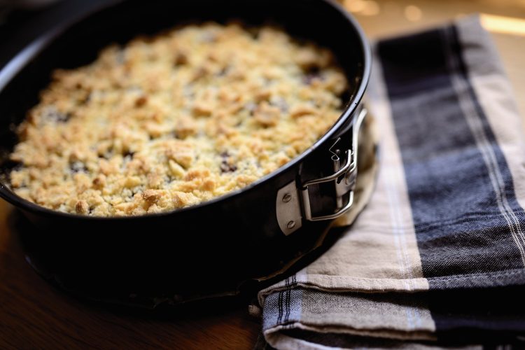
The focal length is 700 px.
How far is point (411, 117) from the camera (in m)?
0.499
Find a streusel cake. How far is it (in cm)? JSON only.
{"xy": [175, 121], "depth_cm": 46.3}
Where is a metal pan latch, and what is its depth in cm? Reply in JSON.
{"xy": [339, 180], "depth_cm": 39.2}
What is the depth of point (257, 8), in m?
0.530
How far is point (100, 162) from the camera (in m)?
0.438
